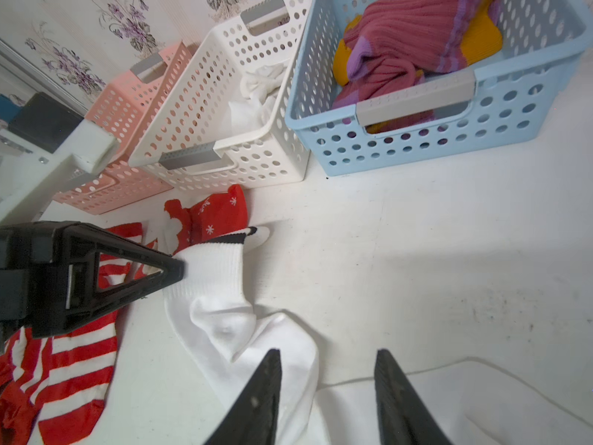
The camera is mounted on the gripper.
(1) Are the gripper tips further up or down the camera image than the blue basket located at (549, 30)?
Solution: Down.
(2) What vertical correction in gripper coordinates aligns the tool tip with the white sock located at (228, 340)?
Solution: Down by 92mm.
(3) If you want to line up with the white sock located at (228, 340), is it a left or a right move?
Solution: Left.
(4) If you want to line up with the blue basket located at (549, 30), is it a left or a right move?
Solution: Right.
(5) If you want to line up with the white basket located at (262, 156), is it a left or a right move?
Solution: Left.
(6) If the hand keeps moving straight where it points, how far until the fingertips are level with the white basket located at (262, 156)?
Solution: 193mm.
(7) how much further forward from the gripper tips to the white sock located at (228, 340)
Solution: 84mm.
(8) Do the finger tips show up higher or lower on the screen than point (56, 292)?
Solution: Lower.
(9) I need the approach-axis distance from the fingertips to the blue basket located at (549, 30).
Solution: 161mm.
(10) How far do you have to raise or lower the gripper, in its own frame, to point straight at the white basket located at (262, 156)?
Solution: Up by 29mm.
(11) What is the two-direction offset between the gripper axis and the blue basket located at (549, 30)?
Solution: Right by 164mm and up by 123mm.
